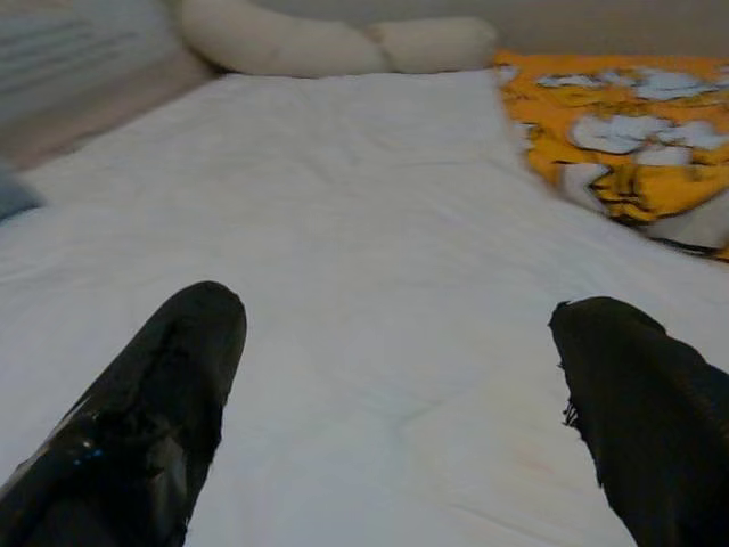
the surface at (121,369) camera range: 7 cm
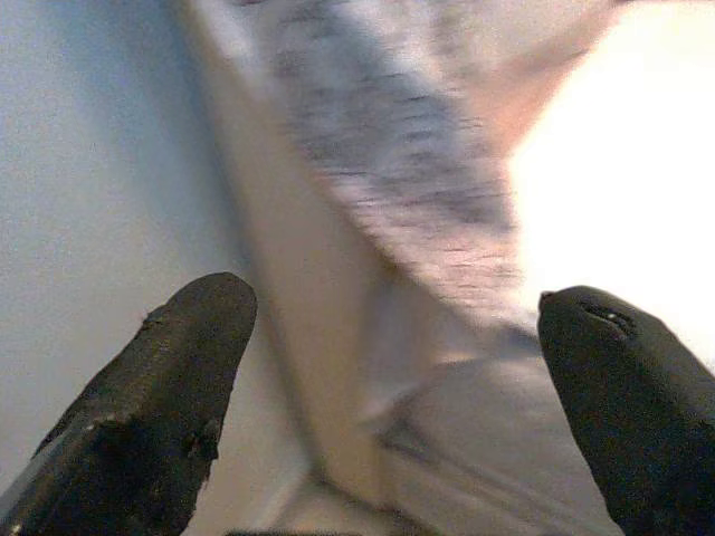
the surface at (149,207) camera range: 40 cm
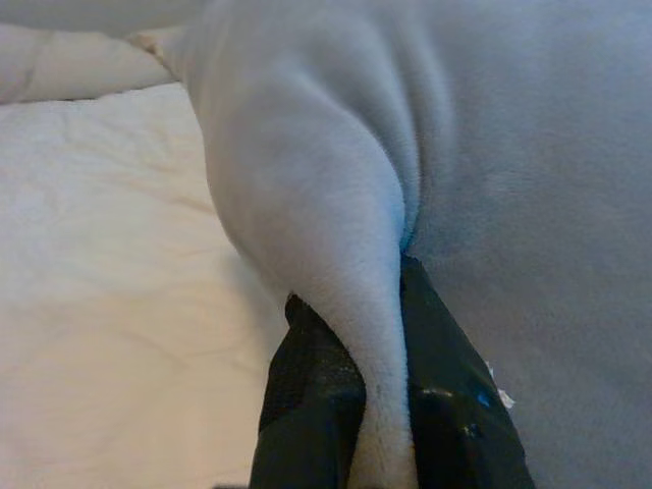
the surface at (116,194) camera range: 55 cm
